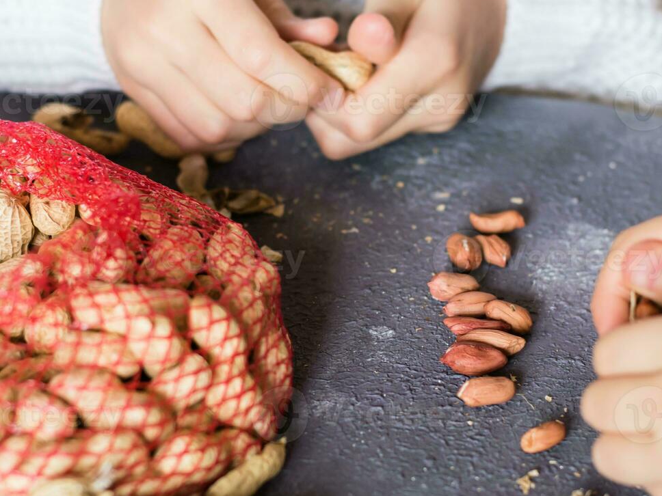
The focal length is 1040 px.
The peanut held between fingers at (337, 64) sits 39.2 centimetres from the camera.
